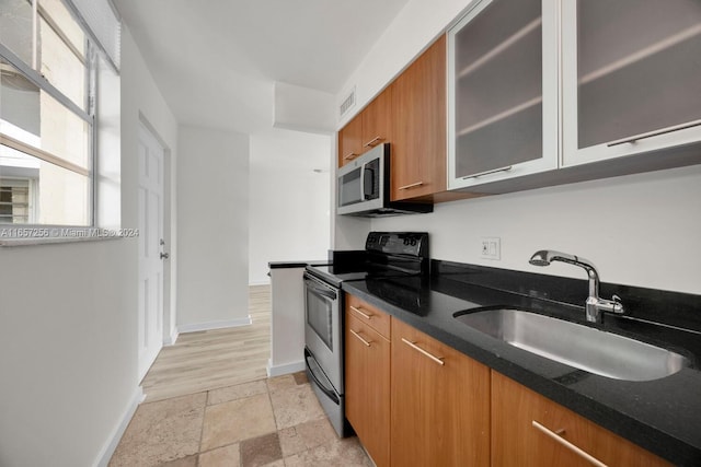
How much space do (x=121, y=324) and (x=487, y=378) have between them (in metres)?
1.96

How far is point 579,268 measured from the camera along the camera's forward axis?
1078mm

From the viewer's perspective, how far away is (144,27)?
67.6 inches

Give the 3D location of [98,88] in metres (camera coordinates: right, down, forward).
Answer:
(-1.46, -0.84, 1.61)

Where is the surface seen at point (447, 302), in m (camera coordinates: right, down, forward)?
(0.40, 0.28, 1.15)

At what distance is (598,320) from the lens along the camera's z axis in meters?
0.89

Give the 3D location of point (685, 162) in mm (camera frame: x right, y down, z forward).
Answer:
(959, -204, 795)

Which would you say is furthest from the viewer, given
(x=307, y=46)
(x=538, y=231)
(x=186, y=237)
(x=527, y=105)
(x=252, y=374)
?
(x=186, y=237)

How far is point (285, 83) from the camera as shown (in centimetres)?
232

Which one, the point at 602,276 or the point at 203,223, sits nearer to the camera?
the point at 602,276

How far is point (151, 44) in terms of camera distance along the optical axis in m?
1.86

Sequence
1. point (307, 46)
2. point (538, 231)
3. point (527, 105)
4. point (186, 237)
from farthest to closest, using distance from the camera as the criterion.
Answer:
1. point (186, 237)
2. point (307, 46)
3. point (538, 231)
4. point (527, 105)

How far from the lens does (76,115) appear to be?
1.41 meters

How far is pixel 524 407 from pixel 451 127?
1.07m

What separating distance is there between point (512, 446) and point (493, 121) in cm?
105

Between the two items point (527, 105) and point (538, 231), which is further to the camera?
point (538, 231)

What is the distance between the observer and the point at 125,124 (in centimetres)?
170

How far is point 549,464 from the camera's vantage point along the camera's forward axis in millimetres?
572

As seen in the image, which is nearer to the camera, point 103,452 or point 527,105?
point 527,105

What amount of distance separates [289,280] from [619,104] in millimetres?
2157

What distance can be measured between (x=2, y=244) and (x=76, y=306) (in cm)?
50

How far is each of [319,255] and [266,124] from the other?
374cm

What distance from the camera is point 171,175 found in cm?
294
